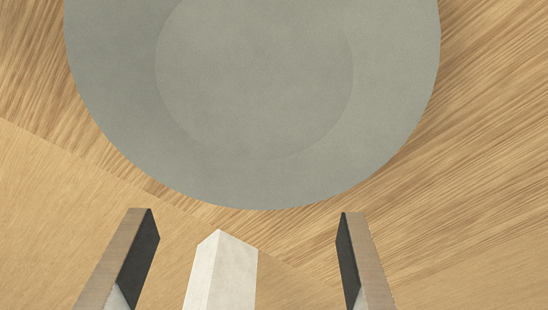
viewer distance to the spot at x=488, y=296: 1.943 m.
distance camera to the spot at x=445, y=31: 0.194 m.
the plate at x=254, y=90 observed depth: 0.218 m.
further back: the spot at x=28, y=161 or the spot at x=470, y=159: The spot at x=28, y=161.
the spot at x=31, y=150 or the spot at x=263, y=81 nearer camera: The spot at x=263, y=81.
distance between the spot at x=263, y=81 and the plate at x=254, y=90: 0.009 m.
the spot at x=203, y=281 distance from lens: 1.372 m.
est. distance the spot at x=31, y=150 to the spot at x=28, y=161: 0.078 m.
